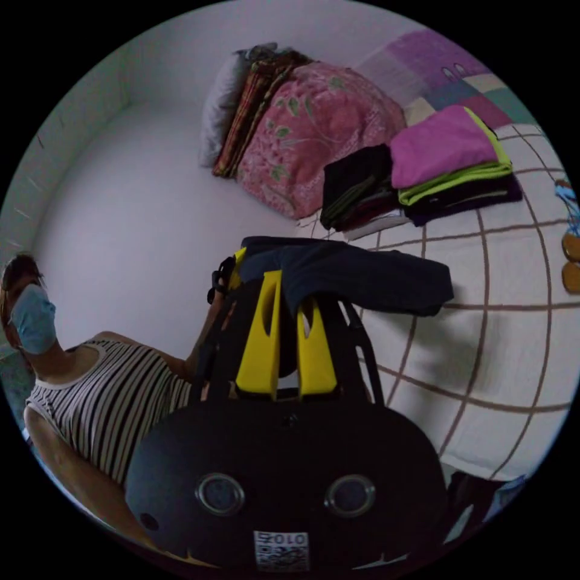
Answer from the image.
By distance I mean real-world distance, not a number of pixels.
Quick check: how far is point (375, 323) from point (190, 234)? Tell me briefly.
Roughly 1.391 m.
Could you check which is nearer to the camera, point (393, 405) or point (203, 209)? Answer in a sentence.
It's point (393, 405).
Distance from point (248, 202) to point (393, 405)? Tell me briefly.
Around 1.619 m.
Of the two, point (375, 323) and point (199, 170), which is closest to the camera? Answer in a sentence.
Point (375, 323) is nearer the lens.
